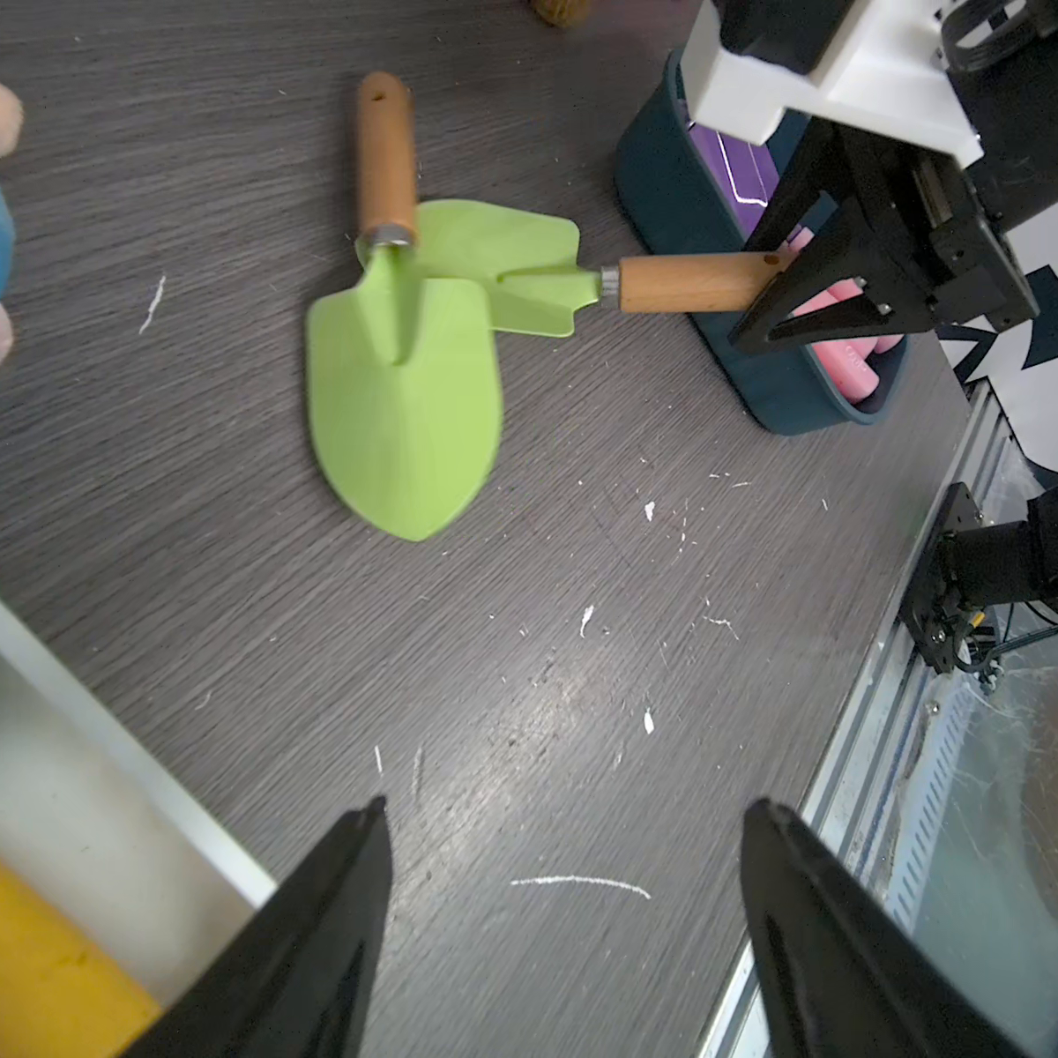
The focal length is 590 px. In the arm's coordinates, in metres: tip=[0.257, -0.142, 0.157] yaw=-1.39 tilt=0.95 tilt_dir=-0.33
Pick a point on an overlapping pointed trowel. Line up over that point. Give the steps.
Overlapping pointed trowel: at (403, 404)
Spot straight below the gripper: (327, 775)
Gap right in the image: about 0.004 m
Gap up in the image: about 0.121 m
Image right, in the arm's axes = (cos(yaw), sin(yaw)) = (cos(-1.39), sin(-1.39)) = (0.180, -0.984)
Image up, in the arm's axes = (-sin(yaw), cos(yaw)) = (0.984, 0.180)
Move = gap right * image right + gap up * image up = 0.004 * (0.180, -0.984) + 0.121 * (0.984, 0.180) = (0.120, 0.018) m
New position = tip + move = (0.257, -0.142) + (0.120, 0.018) = (0.377, -0.124) m
Length of the move = sqrt(0.120^2 + 0.018^2) = 0.121 m
Lined up before the move (within 0.02 m)? 0.121 >= 0.02, so no
